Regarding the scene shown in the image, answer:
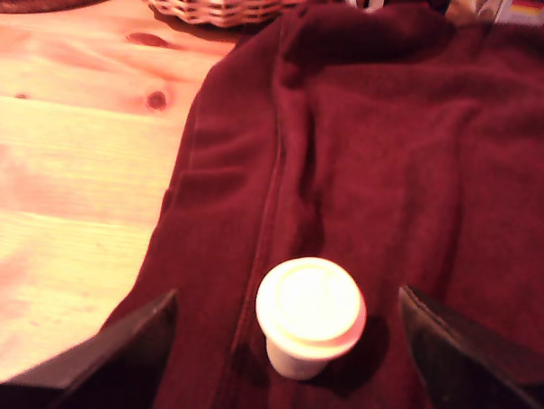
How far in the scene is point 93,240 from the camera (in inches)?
7.88

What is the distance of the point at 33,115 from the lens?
0.860 ft

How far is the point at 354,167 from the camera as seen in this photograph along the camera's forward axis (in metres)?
0.247

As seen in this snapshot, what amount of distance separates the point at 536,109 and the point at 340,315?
0.246 meters

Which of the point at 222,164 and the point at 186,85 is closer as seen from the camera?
the point at 222,164

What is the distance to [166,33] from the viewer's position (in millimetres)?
353

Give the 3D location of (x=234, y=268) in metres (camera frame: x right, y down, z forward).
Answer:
(-0.018, 0.030, 0.188)

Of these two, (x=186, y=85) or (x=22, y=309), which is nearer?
(x=22, y=309)

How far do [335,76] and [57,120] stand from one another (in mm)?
196

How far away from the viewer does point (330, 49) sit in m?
0.310

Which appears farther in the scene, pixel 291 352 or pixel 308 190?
pixel 308 190

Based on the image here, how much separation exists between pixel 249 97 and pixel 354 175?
0.092 metres

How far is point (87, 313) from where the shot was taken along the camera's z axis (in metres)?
0.173

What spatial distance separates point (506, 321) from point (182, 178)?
0.564 feet

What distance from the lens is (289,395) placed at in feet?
0.501

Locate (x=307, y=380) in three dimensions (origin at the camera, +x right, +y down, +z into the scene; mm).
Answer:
(14, 68, 157)

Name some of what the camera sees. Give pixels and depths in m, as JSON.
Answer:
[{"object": "pale coffee capsule", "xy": [309, 315], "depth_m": 0.131}]

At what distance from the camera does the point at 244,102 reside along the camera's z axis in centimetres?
27.4
